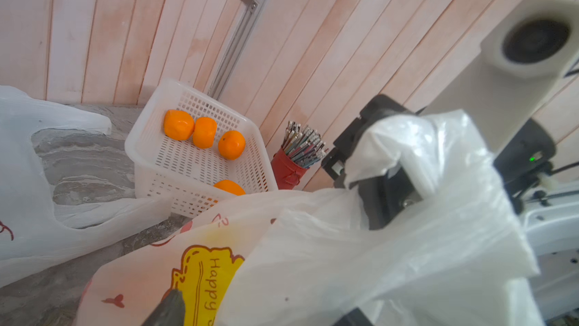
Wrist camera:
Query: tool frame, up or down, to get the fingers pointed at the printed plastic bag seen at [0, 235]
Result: Down
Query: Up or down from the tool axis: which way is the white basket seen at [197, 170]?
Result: Down
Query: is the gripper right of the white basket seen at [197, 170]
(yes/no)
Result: Yes
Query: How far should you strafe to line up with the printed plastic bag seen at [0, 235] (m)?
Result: 0.257 m to the left
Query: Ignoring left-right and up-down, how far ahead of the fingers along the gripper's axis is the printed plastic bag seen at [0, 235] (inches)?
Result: 4.5 in
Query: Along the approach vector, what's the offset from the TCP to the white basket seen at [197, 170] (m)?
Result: 0.388 m
